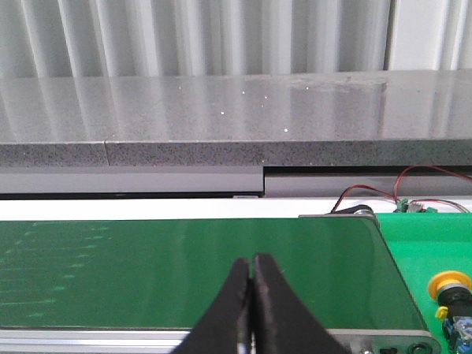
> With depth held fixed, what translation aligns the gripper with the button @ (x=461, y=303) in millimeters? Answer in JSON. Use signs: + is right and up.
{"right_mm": 178, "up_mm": -147}
